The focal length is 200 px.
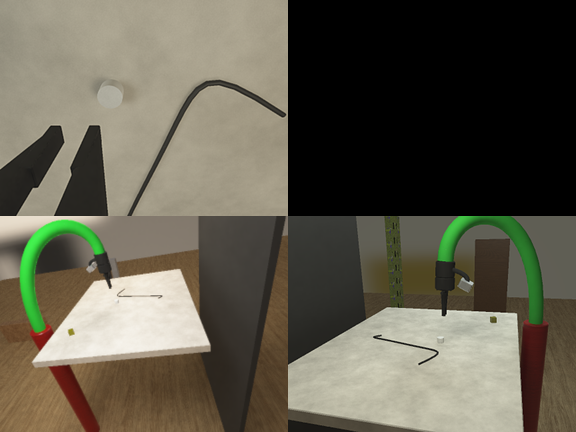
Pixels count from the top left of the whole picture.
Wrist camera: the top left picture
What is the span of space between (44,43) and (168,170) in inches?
7.64

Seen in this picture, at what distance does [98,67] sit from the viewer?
18.6 centimetres

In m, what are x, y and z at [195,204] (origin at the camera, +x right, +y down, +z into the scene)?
(0.073, 0.137, 0.282)

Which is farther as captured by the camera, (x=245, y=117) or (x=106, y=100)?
(x=245, y=117)

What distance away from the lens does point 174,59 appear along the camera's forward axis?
0.185 metres

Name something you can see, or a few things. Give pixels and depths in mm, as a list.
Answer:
- cap (110, 94): 181 mm

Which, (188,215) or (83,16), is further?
(188,215)

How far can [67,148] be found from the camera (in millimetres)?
229

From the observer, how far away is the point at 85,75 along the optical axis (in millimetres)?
189

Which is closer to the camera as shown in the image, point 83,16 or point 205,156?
point 83,16

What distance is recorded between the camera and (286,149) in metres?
0.239

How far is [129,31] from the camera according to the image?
0.172 meters

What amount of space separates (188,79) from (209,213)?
0.214 meters

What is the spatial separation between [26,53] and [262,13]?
8.23 inches

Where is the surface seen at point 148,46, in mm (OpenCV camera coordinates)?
(4, -55, 179)

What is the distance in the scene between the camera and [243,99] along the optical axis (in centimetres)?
20.6

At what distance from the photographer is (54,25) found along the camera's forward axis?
16.8cm

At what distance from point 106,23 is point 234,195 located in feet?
0.887
